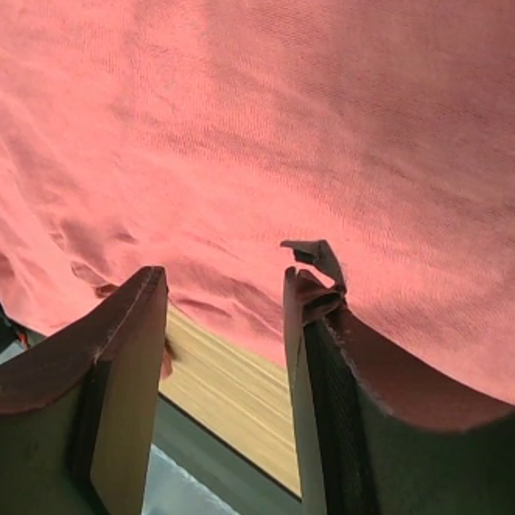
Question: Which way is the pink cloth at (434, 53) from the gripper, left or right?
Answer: right

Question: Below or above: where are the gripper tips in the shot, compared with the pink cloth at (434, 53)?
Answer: below

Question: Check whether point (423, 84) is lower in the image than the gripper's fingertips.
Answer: no

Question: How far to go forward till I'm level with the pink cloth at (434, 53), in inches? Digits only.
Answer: 0.8

